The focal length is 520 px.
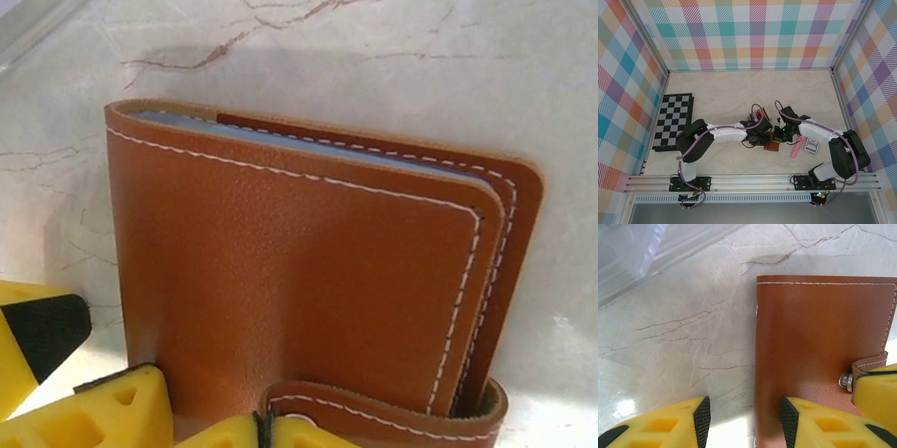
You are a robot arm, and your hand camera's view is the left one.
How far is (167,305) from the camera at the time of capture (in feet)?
0.341

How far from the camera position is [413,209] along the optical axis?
0.245 feet

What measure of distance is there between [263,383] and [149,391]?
2.5 centimetres

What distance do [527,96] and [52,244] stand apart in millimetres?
118

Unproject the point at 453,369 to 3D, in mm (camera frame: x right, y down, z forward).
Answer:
(24, 23, 82)

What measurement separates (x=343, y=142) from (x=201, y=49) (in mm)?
33

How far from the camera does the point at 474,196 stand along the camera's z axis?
7.2 centimetres

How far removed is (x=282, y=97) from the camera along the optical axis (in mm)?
96

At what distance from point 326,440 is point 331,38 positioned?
0.214 feet

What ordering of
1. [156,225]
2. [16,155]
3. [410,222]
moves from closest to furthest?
[410,222] < [156,225] < [16,155]

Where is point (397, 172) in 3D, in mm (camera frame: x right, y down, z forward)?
(14, -7, 74)

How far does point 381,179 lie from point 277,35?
0.036m

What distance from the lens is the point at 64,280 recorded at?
0.456 feet

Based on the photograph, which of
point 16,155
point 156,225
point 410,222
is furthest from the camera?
point 16,155

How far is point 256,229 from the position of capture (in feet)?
0.284

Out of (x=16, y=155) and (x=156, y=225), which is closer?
(x=156, y=225)

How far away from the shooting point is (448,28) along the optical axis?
82 mm

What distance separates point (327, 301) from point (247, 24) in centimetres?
5.1

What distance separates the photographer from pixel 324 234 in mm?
82

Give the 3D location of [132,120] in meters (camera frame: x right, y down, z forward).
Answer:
(-0.030, -0.018, 0.091)

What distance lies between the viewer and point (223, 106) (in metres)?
0.101

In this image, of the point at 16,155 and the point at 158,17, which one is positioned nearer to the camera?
the point at 158,17

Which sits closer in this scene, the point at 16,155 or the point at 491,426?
the point at 491,426
